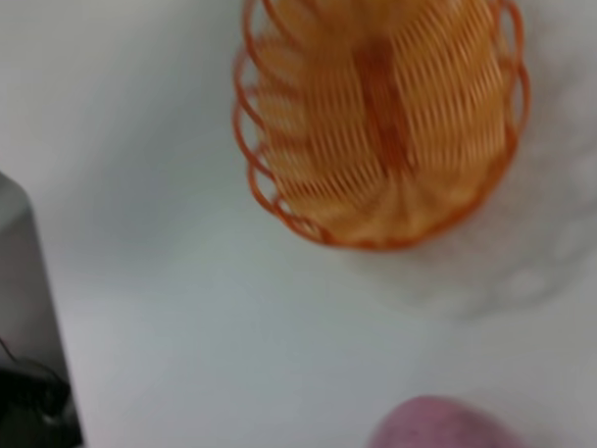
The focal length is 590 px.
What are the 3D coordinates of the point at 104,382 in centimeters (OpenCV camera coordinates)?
(-10.1, 8.3, 31.1)

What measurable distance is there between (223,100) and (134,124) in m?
0.061

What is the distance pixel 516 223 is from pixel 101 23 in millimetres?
307

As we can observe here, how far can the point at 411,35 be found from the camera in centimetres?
29.7

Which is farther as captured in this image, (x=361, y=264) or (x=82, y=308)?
(x=82, y=308)

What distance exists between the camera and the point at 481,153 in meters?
0.262

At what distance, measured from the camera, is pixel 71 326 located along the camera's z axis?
13.07 inches

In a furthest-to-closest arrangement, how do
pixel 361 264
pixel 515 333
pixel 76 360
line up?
pixel 76 360 → pixel 361 264 → pixel 515 333

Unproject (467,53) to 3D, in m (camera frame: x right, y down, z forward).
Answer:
(0.078, -0.079, 0.278)

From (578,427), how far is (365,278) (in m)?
0.104

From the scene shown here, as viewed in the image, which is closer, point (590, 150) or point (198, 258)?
point (590, 150)

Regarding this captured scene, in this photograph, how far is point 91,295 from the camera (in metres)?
0.333

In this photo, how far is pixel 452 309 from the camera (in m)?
0.256

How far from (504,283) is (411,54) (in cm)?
12.1

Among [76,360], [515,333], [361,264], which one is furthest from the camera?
[76,360]

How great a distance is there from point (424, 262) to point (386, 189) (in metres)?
0.038

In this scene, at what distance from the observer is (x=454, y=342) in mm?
251

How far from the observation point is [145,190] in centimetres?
34.5

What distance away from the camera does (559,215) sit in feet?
0.829

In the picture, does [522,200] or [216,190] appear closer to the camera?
[522,200]

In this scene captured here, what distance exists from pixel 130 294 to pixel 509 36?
234mm

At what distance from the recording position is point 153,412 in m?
0.294

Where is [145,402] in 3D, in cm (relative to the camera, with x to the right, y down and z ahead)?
(-7.6, 8.9, 29.7)
